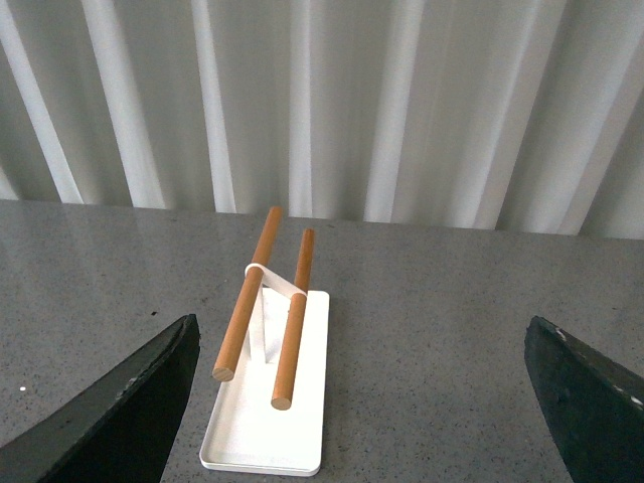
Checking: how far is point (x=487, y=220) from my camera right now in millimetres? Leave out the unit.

731

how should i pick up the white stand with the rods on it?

grip it gently and keep it level

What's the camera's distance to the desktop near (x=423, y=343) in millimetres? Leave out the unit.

484

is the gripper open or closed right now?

it's open.

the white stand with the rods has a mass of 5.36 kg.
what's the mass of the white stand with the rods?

5.36 kg

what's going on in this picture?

a white stand holding two brown rods sits on a dark grey speckled surface in front of a pale curtain, with dark gripper fingers at the edges.

